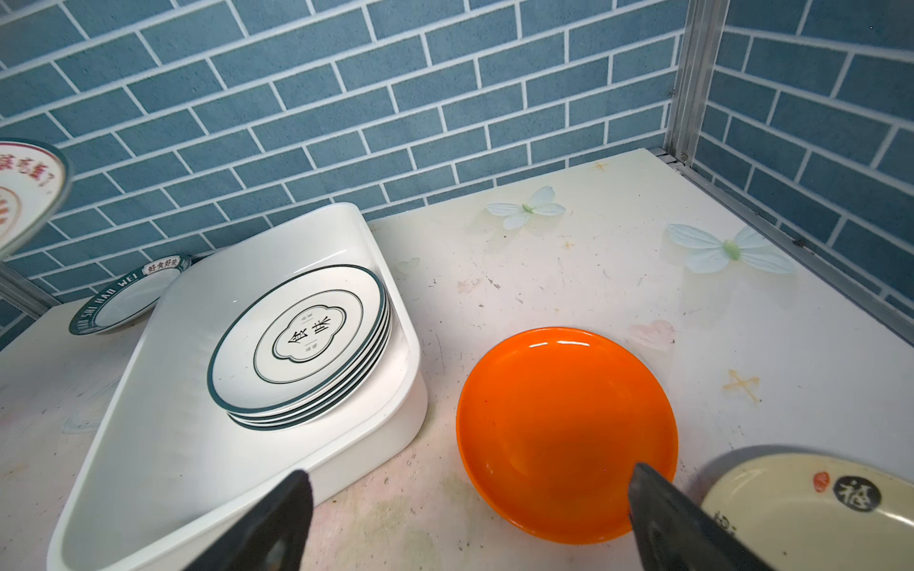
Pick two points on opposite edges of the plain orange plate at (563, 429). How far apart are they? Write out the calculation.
True span ~ 14.9 cm
Opposite edges: (497, 513), (632, 354)
Span in pixels = sqrt((632 - 497)**2 + (513 - 354)**2) = 209 px
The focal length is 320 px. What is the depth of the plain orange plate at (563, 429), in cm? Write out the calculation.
Depth = focal length * true span / span in pixels = 320 * 14.9 / 209 = 22.8 cm
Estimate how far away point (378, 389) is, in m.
0.30
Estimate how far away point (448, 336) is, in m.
0.34
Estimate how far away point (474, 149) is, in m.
0.52
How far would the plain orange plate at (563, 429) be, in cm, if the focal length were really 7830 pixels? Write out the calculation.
Depth = focal length * true span / span in pixels = 7830 * 14.9 / 209 = 558.2 cm
